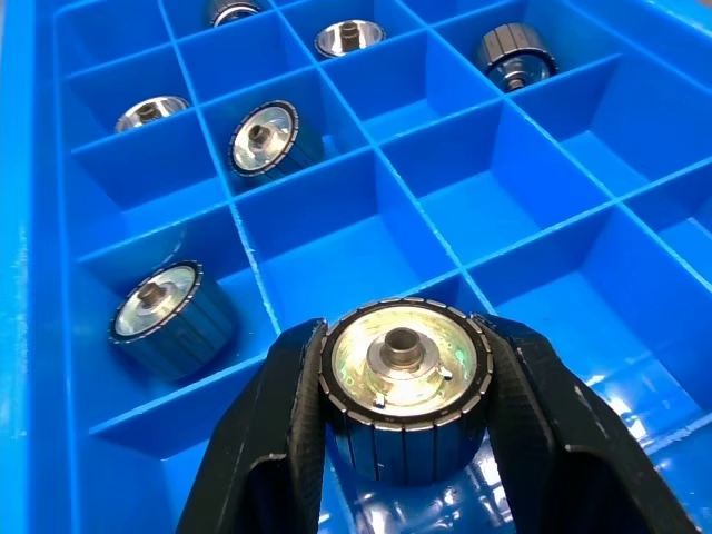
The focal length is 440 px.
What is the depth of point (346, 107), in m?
0.159
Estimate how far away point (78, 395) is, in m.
0.105
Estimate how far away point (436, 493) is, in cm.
10.5
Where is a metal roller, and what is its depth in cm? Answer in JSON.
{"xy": [406, 375], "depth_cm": 9.1}
